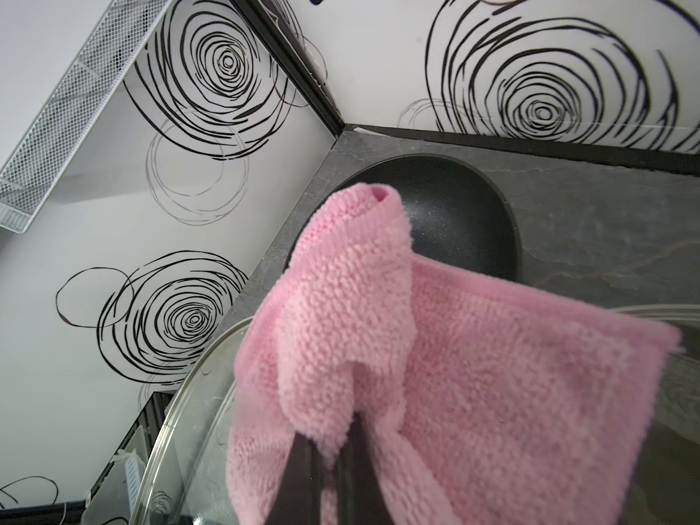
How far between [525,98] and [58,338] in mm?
836

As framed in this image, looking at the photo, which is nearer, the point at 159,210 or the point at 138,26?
the point at 138,26

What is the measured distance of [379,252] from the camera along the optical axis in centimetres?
7.3

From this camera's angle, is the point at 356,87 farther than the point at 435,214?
Yes

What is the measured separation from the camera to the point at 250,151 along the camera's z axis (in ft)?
2.004

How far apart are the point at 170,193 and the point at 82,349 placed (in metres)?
0.331

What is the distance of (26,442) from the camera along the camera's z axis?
522 millimetres

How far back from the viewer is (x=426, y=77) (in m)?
0.460

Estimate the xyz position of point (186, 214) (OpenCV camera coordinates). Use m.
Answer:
(-0.333, -0.091, 0.571)

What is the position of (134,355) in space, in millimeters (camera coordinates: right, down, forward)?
(-466, 186, 599)

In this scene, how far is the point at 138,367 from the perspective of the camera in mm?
612

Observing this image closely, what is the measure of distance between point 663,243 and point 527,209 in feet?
0.383

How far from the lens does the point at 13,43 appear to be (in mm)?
354

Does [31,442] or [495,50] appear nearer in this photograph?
[495,50]

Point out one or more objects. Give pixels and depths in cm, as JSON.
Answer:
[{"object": "black pan", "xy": [462, 213], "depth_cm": 36.9}, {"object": "cloth", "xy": [484, 386], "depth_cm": 9.3}]

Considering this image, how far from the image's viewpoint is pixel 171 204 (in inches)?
21.57

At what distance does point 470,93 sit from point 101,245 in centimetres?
65.4

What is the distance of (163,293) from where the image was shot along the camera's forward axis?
1.954ft
